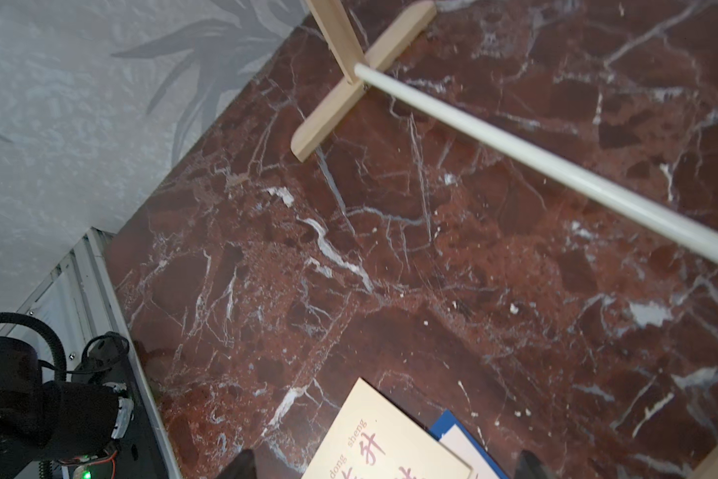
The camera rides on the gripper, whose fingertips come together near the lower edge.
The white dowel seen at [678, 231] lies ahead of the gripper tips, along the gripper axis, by 126 millimetres.
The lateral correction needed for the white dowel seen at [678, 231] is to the right.
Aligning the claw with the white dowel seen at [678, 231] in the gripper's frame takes 175 millimetres to the right and 21 millimetres up.
